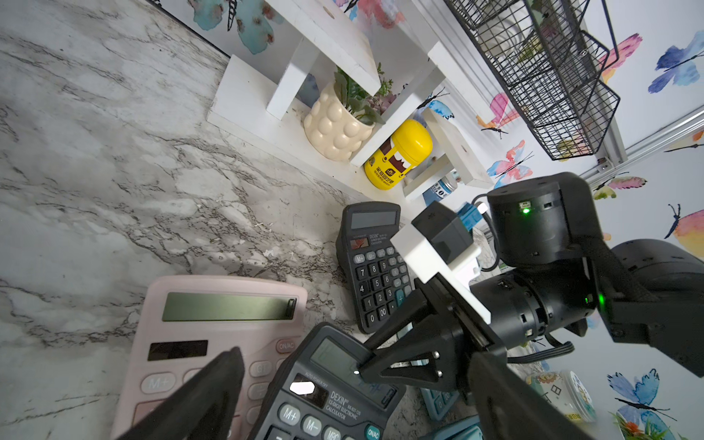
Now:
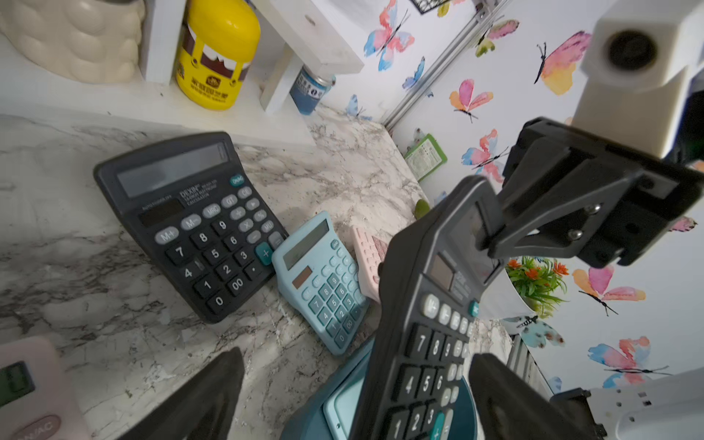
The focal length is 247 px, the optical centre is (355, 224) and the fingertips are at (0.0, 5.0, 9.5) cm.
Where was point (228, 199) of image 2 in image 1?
[390, 249]
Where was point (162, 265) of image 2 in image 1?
[352, 276]
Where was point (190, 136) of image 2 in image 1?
[384, 203]
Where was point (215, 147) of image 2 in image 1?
[392, 213]
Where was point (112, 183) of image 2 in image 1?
[349, 217]
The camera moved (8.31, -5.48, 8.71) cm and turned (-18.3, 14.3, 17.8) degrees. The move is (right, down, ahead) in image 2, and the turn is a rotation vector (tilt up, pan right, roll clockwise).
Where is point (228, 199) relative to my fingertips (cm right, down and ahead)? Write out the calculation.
Match in image 1: (390, 249)
Lens distortion: small
With the camera's turn undone = (390, 249) rotated by (18.3, -14.3, -17.8) degrees = (322, 168)
Shift in x = 322 - 228 = 94 px
Pixels from centre = 322 - 355 = -33 px
Depth = (focal length × move right - pixels from centre × move ahead) / shift = (247 × 8.31 - (-33) × 8.71) / 94 = (2052.57 - (-287.43)) / 94 = 2340 / 94 = 24.9 cm
Right of the camera = (x - centre x) × depth / focal length = (228 - 355) × 24.9 / 247 = -12.8 cm
Down from the camera = (y - centre y) × depth / focal length = (199 - 224) × 24.9 / 247 = -2.5 cm
From the fingertips = (right, down, depth) - fingertips = (-12.8, -2.5, 24.9) - (0.0, 5.0, 9.5) = (-12.8, -7.5, 15.4) cm
If I closed now, would that point be between the fingertips? no
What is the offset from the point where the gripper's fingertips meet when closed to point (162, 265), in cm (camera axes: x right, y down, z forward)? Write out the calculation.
Match in image 1: (352, 276)
Lens distortion: small
With the camera's turn undone = (352, 276) rotated by (18.3, -14.3, -17.8) degrees = (294, 206)
Shift in x = 294 - 162 = 132 px
Pixels from centre = 294 - 355 = -61 px
Depth = (focal length × move right - pixels from centre × move ahead) / shift = (247 × 8.31 - (-61) × 8.71) / 132 = (2052.57 - (-531.31)) / 132 = 2583.88 / 132 = 19.6 cm
Right of the camera ≈ -15.4 cm
Down from the camera ≈ 3.0 cm
From the fingertips = (right, down, depth) - fingertips = (-15.4, 3.0, 19.6) - (0.0, 5.0, 9.5) = (-15.4, -2.0, 10.1) cm
If I closed now, would that point be between the fingertips? no
